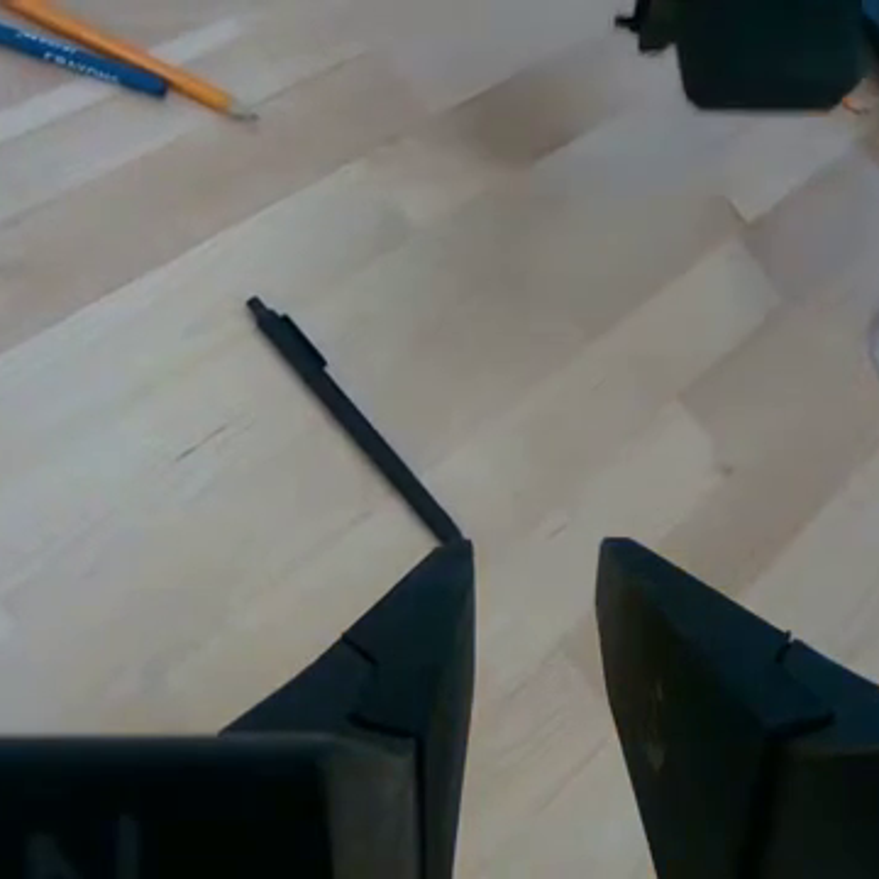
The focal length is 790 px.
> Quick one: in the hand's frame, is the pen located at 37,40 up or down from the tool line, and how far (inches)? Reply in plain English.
From the hand camera's perspective, the pen located at 37,40 is offset from the gripper centerline by 4.2 inches up.
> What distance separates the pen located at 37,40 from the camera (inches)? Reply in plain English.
In camera coordinates, the pen located at 37,40 has a depth of 13.7 inches.
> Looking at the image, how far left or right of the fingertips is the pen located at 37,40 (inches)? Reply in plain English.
Compared with the fingertips, the pen located at 37,40 sits off to the side by 7.8 inches to the left.
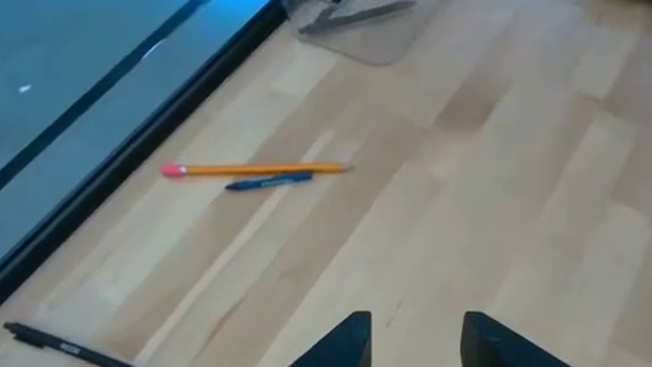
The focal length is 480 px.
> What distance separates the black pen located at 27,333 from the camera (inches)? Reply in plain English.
In camera coordinates, the black pen located at 27,333 has a depth of 16.5 inches.
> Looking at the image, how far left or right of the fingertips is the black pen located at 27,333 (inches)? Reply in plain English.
Compared with the fingertips, the black pen located at 27,333 sits off to the side by 12.6 inches to the left.
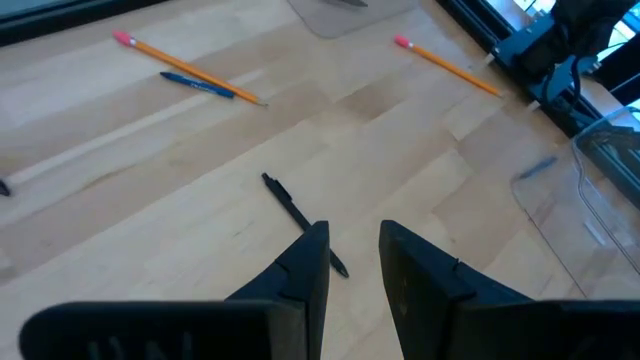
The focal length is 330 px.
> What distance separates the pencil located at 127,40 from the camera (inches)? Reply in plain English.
In camera coordinates, the pencil located at 127,40 has a depth of 15.2 inches.
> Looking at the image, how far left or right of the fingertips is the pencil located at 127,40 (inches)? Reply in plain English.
Compared with the fingertips, the pencil located at 127,40 sits off to the side by 9.7 inches to the left.
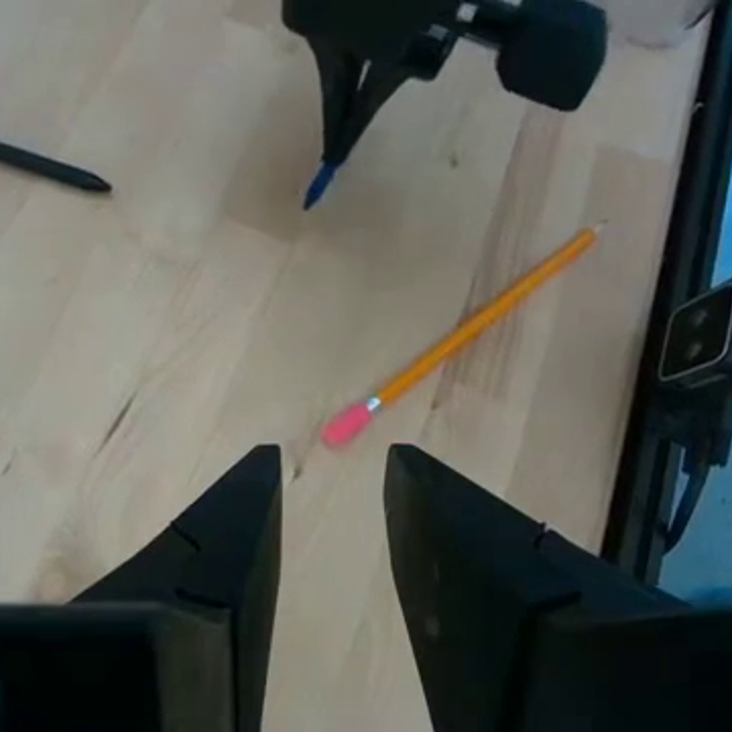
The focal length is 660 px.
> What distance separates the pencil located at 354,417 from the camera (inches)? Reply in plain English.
In camera coordinates, the pencil located at 354,417 has a depth of 12.4 inches.
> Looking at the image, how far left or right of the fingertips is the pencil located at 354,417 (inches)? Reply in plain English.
Compared with the fingertips, the pencil located at 354,417 sits off to the side by 1.1 inches to the right.
